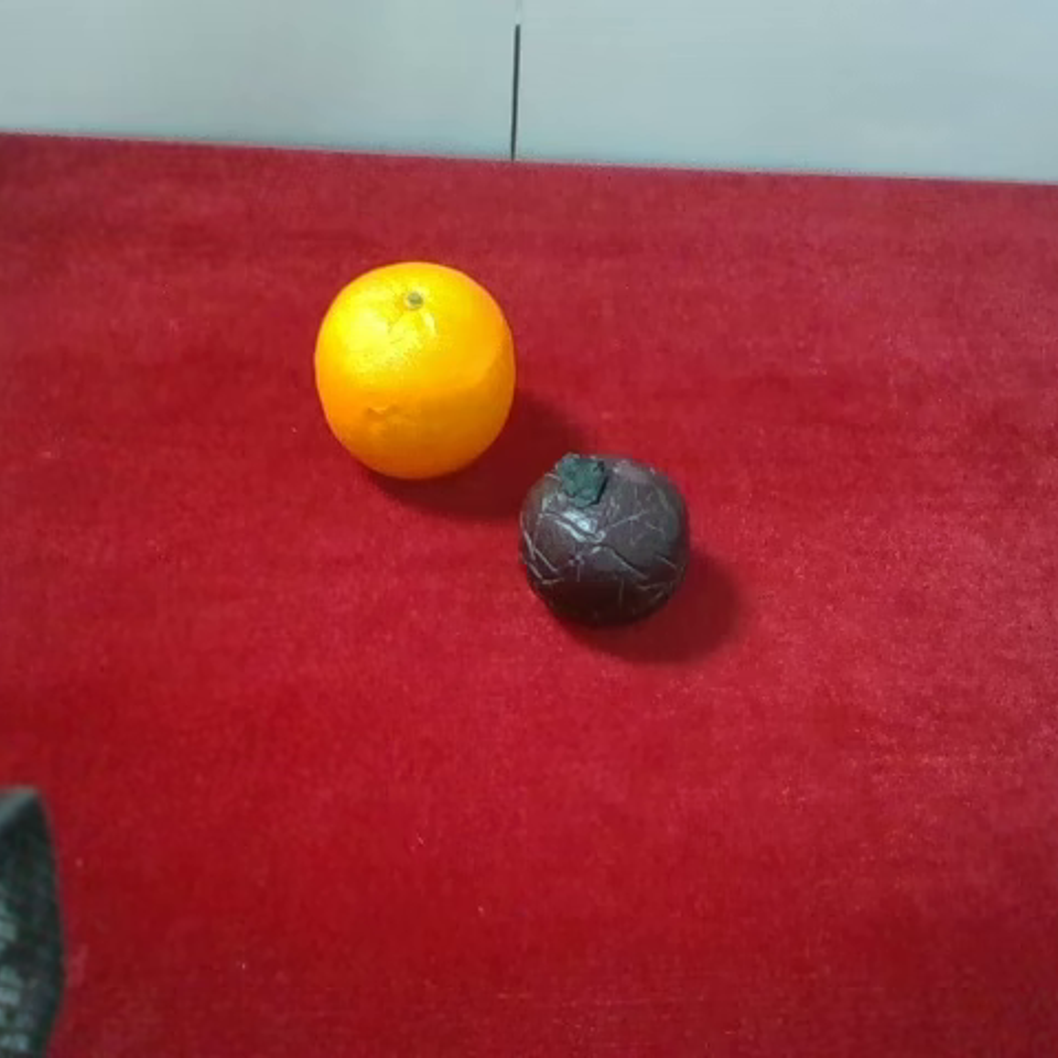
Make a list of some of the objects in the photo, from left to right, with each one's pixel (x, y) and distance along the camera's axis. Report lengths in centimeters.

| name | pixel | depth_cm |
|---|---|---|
| orange fruit | [415, 369] | 46.2 |
| dark purple mangosteen | [605, 538] | 43.6 |

